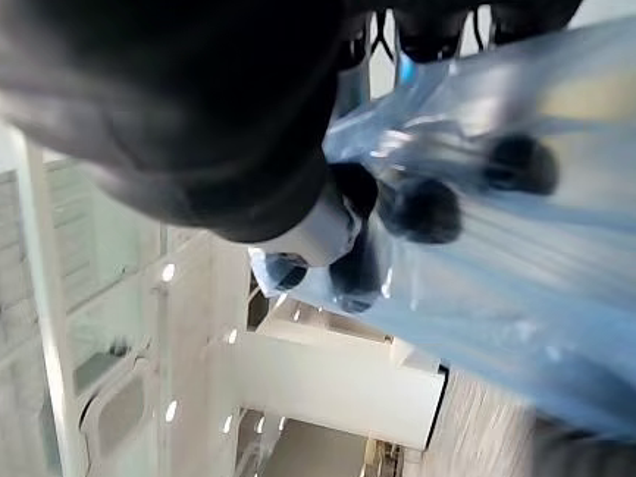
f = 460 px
What's the depth to the surface at x=207, y=206?

7.2 cm

So how far away from us is the surface at x=526, y=87 in this picture?

9.3 cm

I'd like the distance from the camera to the surface at x=575, y=297.

9.8 cm

In this picture, how far from the camera is the surface at x=445, y=55?

11.0 cm

